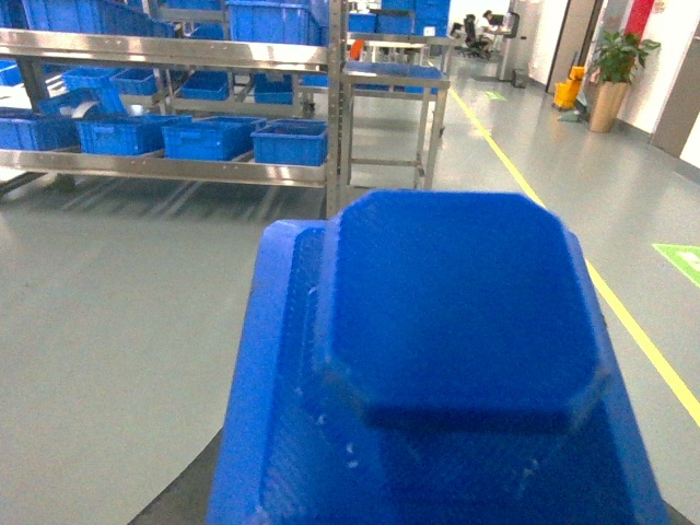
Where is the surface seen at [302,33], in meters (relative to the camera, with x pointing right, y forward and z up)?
(-0.250, 1.897, 1.041)

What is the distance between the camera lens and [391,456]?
0.201 ft

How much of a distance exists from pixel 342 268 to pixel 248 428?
28mm

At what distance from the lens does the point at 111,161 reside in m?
2.196

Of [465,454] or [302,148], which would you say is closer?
[465,454]

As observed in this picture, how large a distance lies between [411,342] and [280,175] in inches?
88.79

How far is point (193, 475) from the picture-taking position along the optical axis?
7.1cm

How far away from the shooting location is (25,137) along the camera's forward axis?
2.175m

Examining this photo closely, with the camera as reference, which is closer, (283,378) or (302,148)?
(283,378)

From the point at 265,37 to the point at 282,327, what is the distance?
2.141 m

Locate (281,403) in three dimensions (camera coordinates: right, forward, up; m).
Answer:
(-0.012, 0.067, -0.020)

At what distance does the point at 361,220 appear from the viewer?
0.221 ft

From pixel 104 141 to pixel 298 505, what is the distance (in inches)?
104.16

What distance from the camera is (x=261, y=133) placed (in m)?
2.156

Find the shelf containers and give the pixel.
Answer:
(290, 141)

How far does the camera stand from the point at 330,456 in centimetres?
6.2

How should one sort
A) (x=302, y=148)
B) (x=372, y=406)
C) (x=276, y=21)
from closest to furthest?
(x=372, y=406) → (x=276, y=21) → (x=302, y=148)

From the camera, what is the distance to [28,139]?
2177 millimetres
